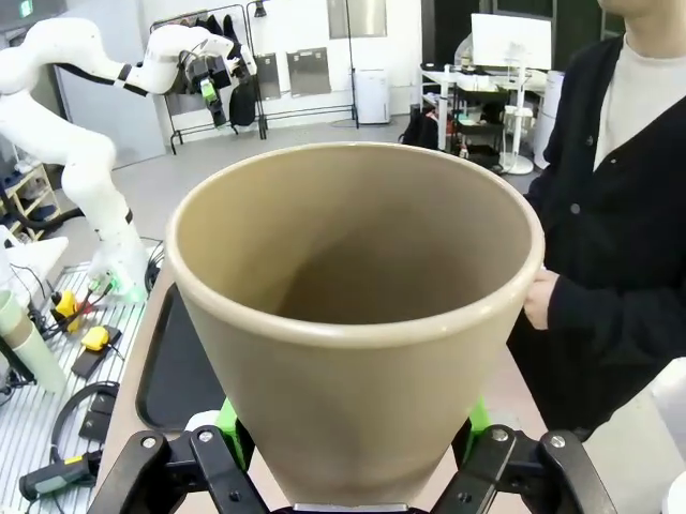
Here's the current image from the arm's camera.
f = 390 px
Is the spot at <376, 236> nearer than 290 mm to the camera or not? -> yes
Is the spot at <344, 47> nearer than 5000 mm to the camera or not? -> yes
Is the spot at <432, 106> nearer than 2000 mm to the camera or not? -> no
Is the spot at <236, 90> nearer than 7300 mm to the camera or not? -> yes
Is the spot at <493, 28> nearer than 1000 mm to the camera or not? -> no
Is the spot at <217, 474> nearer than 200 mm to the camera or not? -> yes
